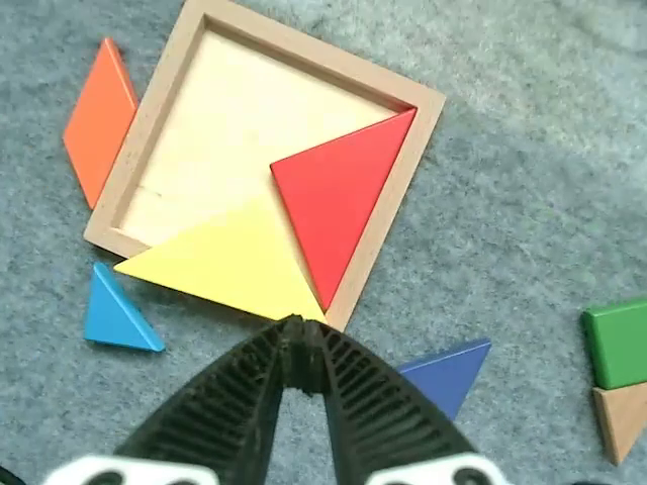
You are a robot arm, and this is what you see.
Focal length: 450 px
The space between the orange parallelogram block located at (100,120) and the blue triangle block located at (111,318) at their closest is 0.024 meters.
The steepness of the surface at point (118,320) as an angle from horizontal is 1 degree.
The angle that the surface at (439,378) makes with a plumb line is 89 degrees.
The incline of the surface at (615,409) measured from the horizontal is 2 degrees.
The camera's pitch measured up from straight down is 1 degree.
